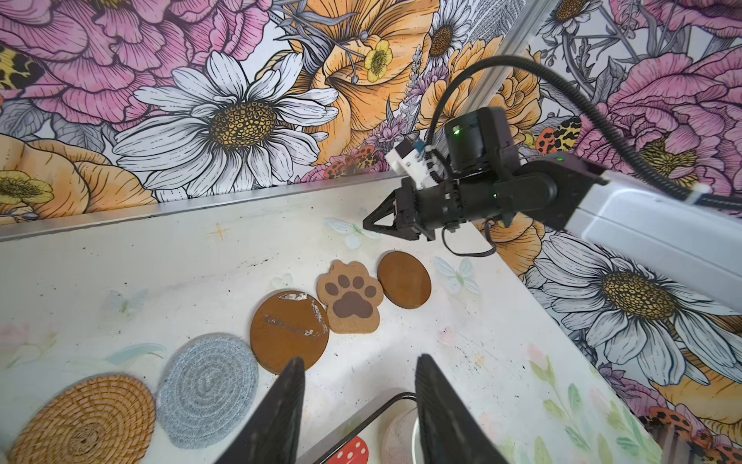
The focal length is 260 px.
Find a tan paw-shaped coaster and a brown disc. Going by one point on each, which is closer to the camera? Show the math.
Tan paw-shaped coaster: pixel (351, 294), depth ~ 44.3 cm
Brown disc: pixel (290, 332), depth ~ 36.9 cm
Comparison: 36.9 < 44.3
Closer: brown disc
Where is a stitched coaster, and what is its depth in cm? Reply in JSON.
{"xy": [207, 392], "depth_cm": 30.3}
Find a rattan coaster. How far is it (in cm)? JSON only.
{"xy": [96, 424], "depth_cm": 26.0}
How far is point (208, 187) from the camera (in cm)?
48.0
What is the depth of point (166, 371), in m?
0.306
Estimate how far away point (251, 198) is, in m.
0.515
